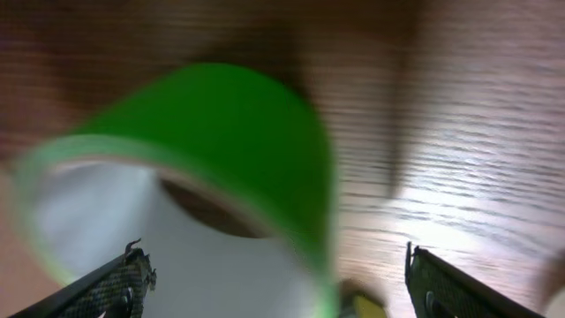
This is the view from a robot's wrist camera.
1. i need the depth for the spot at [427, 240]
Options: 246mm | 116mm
116mm
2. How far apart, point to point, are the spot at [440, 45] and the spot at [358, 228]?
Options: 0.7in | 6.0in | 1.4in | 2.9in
2.9in
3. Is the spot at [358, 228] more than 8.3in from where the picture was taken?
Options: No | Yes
No
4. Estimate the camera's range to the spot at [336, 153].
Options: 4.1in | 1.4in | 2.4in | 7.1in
4.1in
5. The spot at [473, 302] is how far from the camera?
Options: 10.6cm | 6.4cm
6.4cm
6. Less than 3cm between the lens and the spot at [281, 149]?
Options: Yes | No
No
